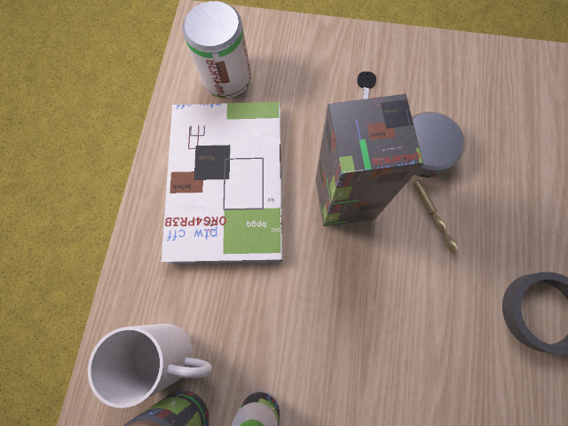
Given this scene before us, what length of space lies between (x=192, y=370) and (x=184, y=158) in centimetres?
27.0

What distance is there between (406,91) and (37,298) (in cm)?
149.2

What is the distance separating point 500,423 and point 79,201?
1547 mm

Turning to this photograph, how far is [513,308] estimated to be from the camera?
436 mm

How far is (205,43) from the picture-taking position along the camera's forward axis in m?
0.443

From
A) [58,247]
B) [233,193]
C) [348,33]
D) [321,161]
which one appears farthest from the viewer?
[58,247]

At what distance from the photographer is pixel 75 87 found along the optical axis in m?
1.637

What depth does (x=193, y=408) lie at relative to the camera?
1.304ft

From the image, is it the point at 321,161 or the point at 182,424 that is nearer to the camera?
the point at 182,424

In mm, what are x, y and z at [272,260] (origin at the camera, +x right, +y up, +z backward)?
(-14, -62, -482)

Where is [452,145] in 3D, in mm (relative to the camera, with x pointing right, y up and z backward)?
(219, 87, -480)

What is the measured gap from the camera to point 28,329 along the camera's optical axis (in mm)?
1370

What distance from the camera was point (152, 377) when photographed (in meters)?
0.445

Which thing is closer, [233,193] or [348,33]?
[233,193]

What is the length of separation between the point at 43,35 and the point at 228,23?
1.748 m

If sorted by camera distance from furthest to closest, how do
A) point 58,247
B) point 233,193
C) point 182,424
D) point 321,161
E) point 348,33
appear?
point 58,247 → point 348,33 → point 233,193 → point 321,161 → point 182,424

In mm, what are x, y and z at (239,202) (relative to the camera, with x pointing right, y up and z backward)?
(-59, 13, -483)

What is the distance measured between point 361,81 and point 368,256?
0.260 meters

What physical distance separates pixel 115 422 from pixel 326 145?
0.403 meters

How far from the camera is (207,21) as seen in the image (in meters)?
0.451

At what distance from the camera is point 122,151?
1.550 m

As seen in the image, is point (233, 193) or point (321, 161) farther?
point (233, 193)

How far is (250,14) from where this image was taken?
0.585 m
